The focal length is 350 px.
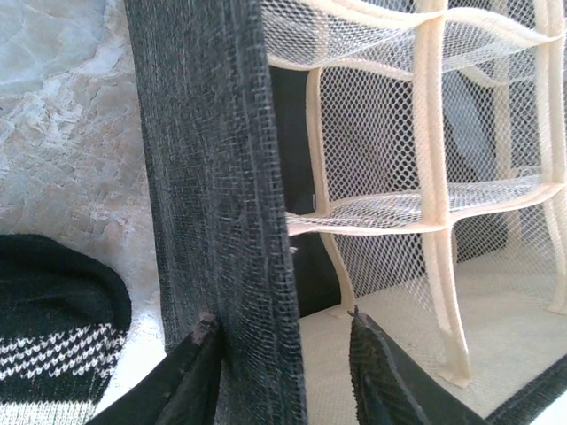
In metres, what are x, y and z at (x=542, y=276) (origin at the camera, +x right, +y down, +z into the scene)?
(0.142, 0.034, 0.188)

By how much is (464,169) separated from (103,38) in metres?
0.22

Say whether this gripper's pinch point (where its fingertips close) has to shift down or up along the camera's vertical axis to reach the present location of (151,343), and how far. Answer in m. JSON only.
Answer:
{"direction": "down", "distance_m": 0.023}

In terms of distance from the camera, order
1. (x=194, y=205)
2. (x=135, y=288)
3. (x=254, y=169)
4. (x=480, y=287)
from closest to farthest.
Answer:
(x=254, y=169), (x=194, y=205), (x=135, y=288), (x=480, y=287)

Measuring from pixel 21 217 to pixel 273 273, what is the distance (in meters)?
0.11

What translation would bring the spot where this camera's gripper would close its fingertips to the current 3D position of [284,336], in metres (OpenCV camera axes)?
(-0.001, -0.012, -0.036)

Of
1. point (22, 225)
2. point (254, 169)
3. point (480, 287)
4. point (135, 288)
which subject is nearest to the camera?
point (254, 169)

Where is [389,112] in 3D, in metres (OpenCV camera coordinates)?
(0.059, -0.056, 0.191)

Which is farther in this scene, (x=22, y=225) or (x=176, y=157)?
(x=22, y=225)

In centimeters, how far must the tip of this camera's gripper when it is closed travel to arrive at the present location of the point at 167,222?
5.7

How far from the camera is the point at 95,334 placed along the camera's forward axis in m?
0.13

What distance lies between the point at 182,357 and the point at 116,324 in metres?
0.08

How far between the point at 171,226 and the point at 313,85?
97 millimetres

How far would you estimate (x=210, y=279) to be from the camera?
0.09m

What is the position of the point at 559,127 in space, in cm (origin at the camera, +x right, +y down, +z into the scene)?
(12.1, -3.8, 15.0)

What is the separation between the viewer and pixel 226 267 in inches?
3.06

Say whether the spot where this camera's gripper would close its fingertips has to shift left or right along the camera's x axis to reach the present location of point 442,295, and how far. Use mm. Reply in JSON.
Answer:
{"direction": "right", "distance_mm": 52}

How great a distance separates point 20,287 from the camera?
97mm

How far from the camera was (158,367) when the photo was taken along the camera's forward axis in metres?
0.07

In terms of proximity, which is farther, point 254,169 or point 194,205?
point 194,205

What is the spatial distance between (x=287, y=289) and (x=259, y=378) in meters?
0.03

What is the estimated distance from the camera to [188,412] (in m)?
0.07

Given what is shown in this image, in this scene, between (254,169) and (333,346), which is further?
(333,346)

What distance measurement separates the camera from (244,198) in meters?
0.07

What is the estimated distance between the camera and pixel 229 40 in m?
0.06

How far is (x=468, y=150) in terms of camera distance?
23.5 centimetres

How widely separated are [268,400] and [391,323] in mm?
105
